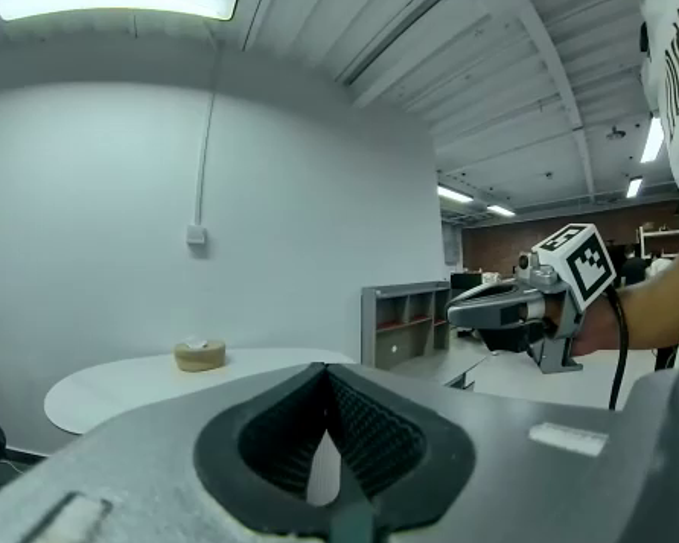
**Question:** Which sits in front relative to the camera, point 212,134 or point 124,256? Tell me briefly.
**Answer:** Of the two, point 212,134 and point 124,256, the one nearest the camera is point 124,256.

**Question:** Find the small round box. Give the pixel, then the depth in inches.
**Answer:** 200,355, 32.0 inches

**Question:** Next: point 259,81 or point 443,288, which is closer to the camera? Tell me briefly.
**Answer:** Of point 259,81 and point 443,288, nearest the camera position is point 259,81.

